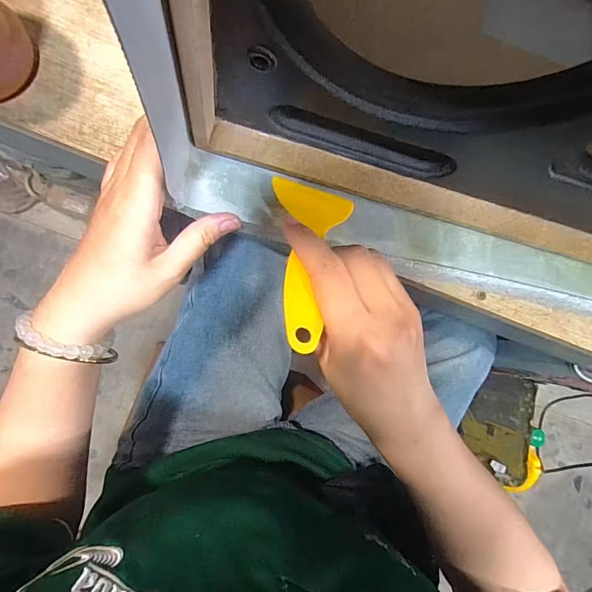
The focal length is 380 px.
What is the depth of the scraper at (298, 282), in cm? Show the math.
Endpoints: (292, 180), (308, 355)
True size ≈ 10.0 cm
Size in the image = √((308 - 292)² + (355 - 180)²) = 176 px
Distance from the camera = focal length · true size / size in the image = 380 · 10.0 / 176 = 21.6 cm
